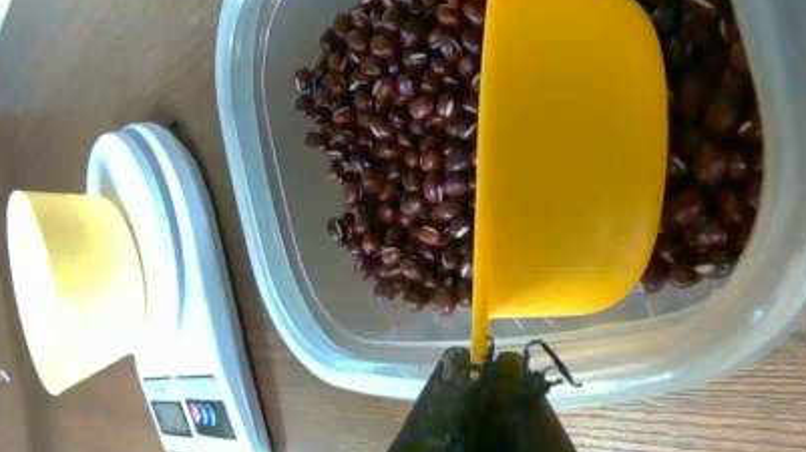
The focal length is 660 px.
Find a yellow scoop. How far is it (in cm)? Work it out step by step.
Pixel: (573, 81)
Opposite edges: (479, 165), (664, 171)
Size in the image = √((664 − 479)² + (171 − 165)²) = 185 px
Actual size ≈ 2.8 cm
Depth = focal length × actual size / size in the image = 660 × 2.8 / 185 = 10.0 cm
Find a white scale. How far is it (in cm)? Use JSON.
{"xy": [189, 356], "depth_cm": 37.9}
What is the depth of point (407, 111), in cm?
17.9
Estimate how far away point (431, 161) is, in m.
0.173
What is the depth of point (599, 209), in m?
0.095
